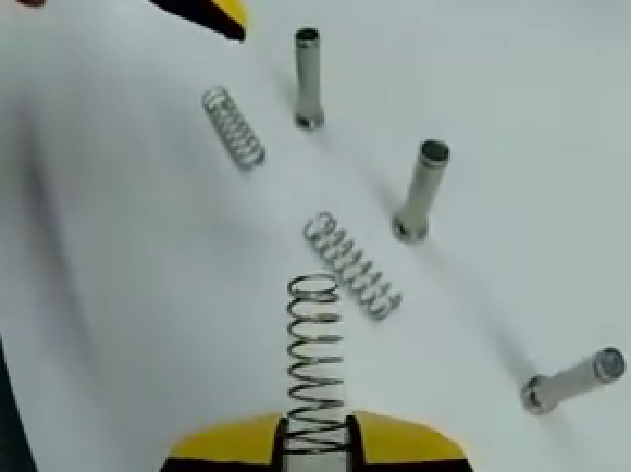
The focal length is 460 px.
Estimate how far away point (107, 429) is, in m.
0.168
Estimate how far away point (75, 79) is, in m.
0.282
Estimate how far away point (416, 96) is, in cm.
25.6
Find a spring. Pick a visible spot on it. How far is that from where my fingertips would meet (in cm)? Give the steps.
Where the fingertips would meet: at (313, 430), depth ~ 12.5 cm
Spring: at (323, 233), depth ~ 21.1 cm
Ahead = object depth - fingertip depth = 21.1 - 12.5 = 8.6 cm
Right of the fingertips ~ 0.7 cm
Down from the fingertips ~ -5.5 cm
Total distance = sqrt(ahead**2 + right**2 + down**2) = sqrt(8.6**2 + 0.7**2 + (-5.5)**2) = 10.2 cm
